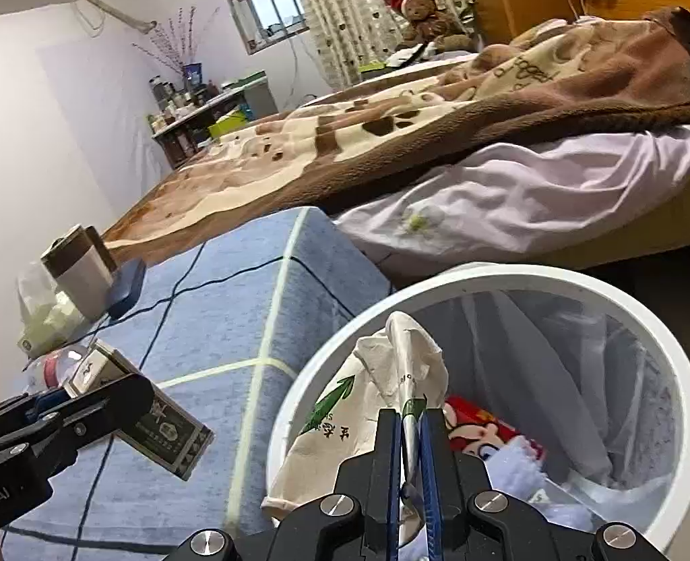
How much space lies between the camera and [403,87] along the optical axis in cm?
132.9

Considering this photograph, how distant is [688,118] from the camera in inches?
18.31

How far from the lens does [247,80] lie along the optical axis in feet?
8.47

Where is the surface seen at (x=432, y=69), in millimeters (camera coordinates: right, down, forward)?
(306, -807, 1410)

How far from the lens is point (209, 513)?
0.702ft

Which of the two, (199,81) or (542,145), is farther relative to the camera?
(199,81)

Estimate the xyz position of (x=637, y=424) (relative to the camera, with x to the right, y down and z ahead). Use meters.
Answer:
(0.186, 0.090, 0.207)

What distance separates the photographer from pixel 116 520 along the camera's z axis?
9.19 inches

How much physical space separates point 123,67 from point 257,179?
2089mm

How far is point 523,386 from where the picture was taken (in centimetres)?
30.1

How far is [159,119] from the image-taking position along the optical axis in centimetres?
241.7

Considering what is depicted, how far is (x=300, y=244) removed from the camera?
18.78 inches

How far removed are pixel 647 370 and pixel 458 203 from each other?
433 millimetres

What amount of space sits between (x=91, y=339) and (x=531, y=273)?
0.56 m

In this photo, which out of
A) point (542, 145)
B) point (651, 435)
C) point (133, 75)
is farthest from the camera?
point (133, 75)

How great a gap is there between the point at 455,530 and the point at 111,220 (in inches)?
90.74

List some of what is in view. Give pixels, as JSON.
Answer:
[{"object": "crumpled cream paper bag", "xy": [359, 406]}]

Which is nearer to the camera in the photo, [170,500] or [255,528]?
[255,528]
